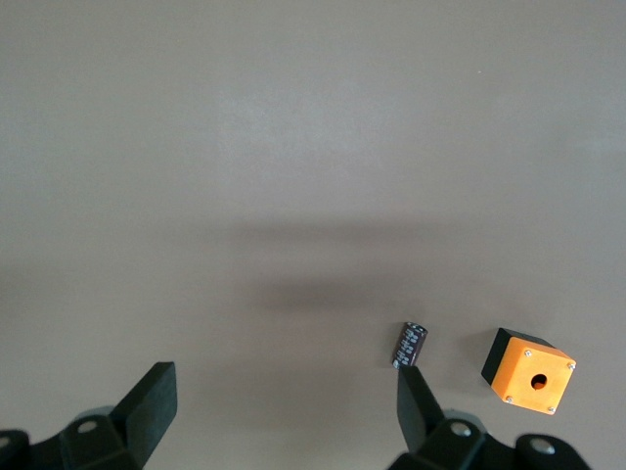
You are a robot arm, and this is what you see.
At what distance from the camera does pixel 234,240 appear? Round it.
=> ~50 centimeters
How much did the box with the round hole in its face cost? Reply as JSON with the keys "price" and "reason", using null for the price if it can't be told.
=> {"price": null, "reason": "The photo doesn't show what the box cost."}
How far back from the lens is pixel 270,289? Round it.
=> ~51 centimeters
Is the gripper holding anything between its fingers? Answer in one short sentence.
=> No, the gripper's fingers are open with nothing held between them.
depth from camera for the orange cube @ 529,370
Round it.
=> ~47 centimeters
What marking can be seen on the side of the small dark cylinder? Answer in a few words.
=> Pale printed lettering
What's the distance between pixel 270,289 and the orange cube @ 529,370? Round it.
=> ~35 centimeters
